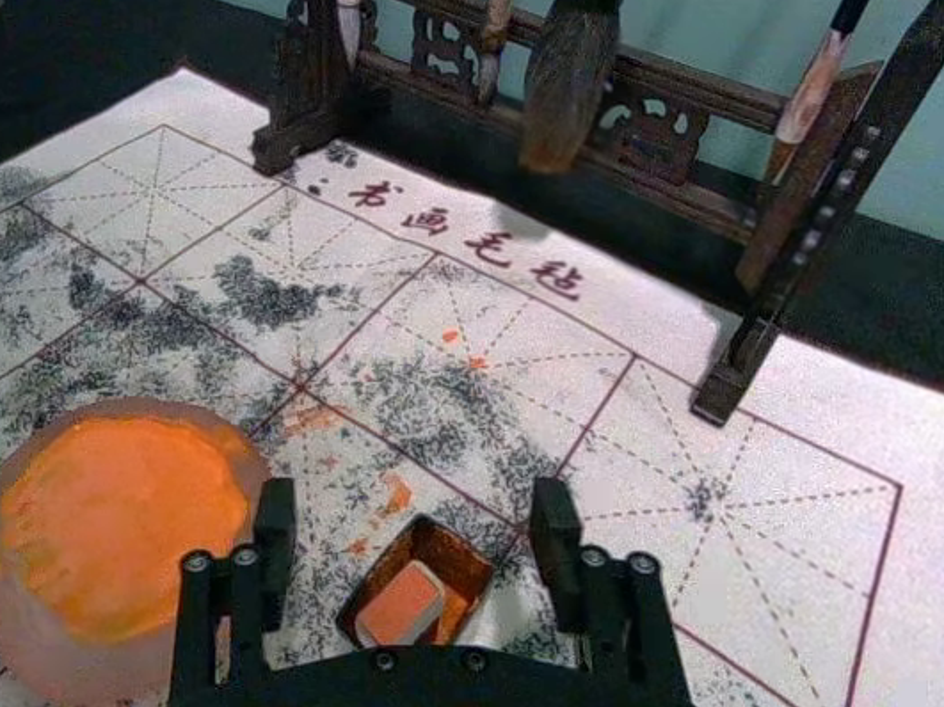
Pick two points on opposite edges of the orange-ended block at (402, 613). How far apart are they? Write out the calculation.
Actual size ≈ 1.3 cm
Edges: (381, 592), (423, 635)
Size in the image = sqrt((423 - 381)^2 + (635 - 592)^2) = 60 px
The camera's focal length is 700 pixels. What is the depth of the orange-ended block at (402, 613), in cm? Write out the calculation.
Depth = focal length * actual size / size in the image = 700 * 1.3 / 60 = 15.2 cm
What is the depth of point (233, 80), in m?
0.459
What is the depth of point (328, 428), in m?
0.266
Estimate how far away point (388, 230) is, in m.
0.351
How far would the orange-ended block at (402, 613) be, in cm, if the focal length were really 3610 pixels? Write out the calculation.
Depth = focal length * actual size / size in the image = 3610 * 1.3 / 60 = 78.2 cm
